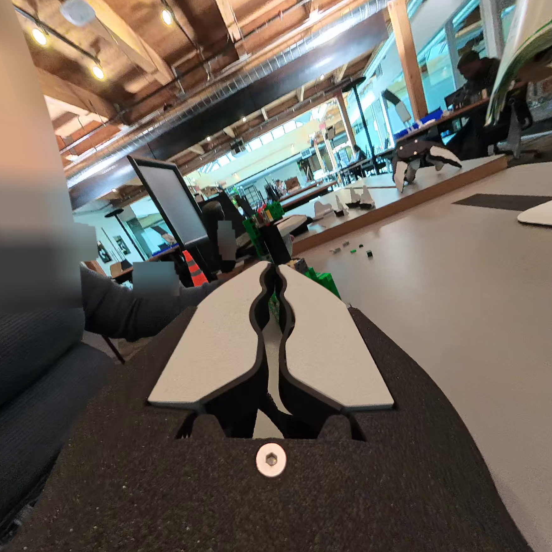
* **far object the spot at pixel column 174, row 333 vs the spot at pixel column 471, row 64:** the spot at pixel column 471, row 64
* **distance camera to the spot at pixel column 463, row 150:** 3.1 m
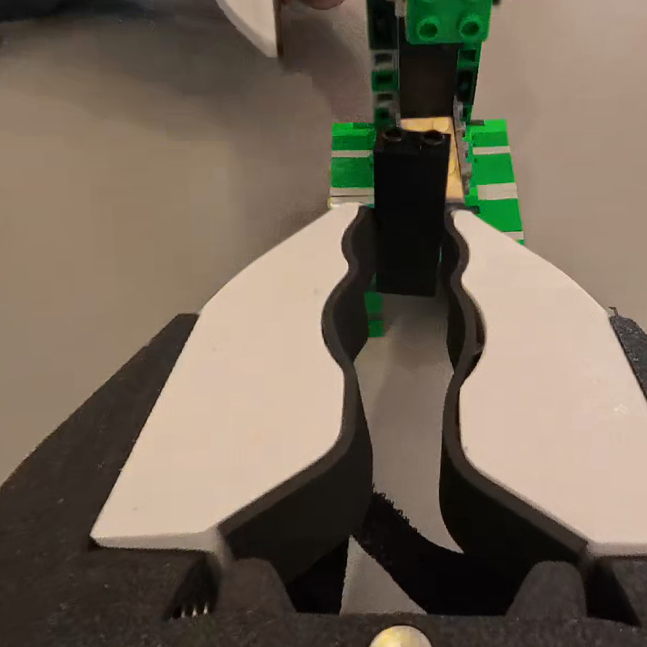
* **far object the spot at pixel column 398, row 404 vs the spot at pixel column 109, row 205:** the spot at pixel column 109, row 205
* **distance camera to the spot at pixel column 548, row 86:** 0.3 m
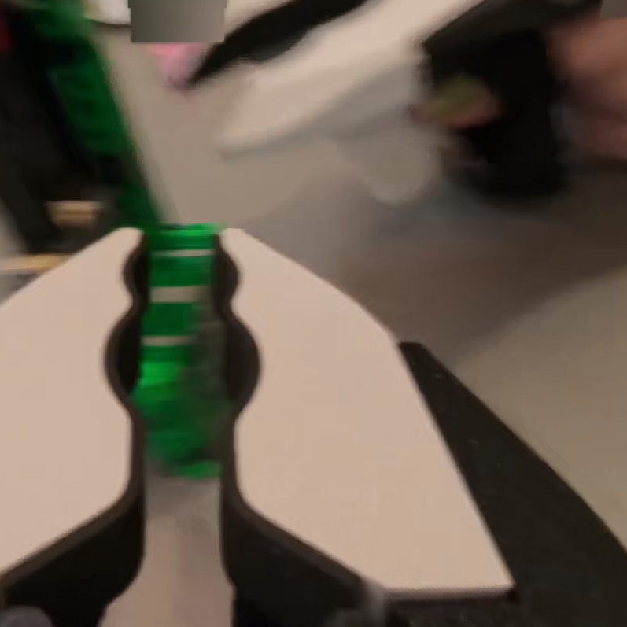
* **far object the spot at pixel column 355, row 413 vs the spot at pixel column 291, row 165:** the spot at pixel column 291, row 165
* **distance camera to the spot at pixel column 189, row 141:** 0.3 m
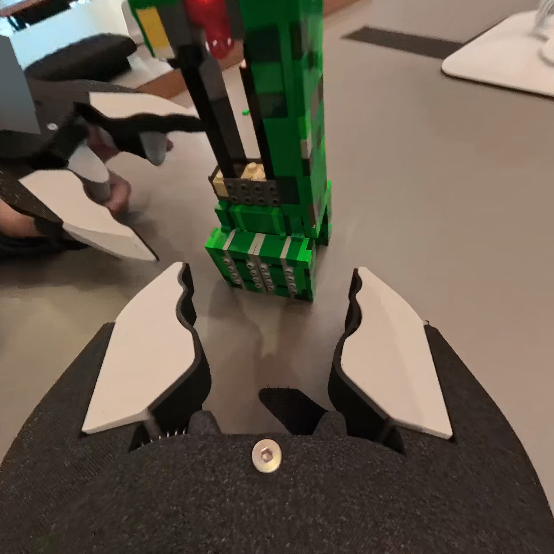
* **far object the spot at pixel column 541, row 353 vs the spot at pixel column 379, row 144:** the spot at pixel column 379, row 144
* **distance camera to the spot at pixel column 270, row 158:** 0.1 m
